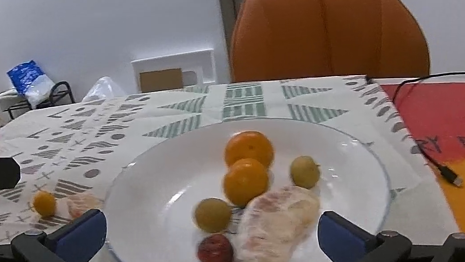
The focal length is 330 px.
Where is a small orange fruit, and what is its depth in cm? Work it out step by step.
Pixel: (246, 179)
Edges: (225, 194), (264, 167)
Size in pixels = √((264 − 225)² + (194 − 167)²) = 47 px
Real size ≈ 3.6 cm
Distance = focal length × real size ÷ size in pixels = 330 × 3.6 ÷ 47 = 25.3 cm
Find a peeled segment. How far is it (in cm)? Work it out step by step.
Pixel: (278, 217)
Edges: (243, 212), (297, 243)
Size in pixels = √((297 − 243)² + (243 − 212)²) = 62 px
Real size ≈ 4.2 cm
Distance = focal length × real size ÷ size in pixels = 330 × 4.2 ÷ 62 = 22.4 cm
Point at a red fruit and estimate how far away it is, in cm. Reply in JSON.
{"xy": [214, 251], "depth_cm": 19.6}
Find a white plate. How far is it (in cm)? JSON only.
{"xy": [152, 233], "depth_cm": 23.4}
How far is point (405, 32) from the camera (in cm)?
64.0
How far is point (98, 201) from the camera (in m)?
0.29
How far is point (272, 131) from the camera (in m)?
0.30
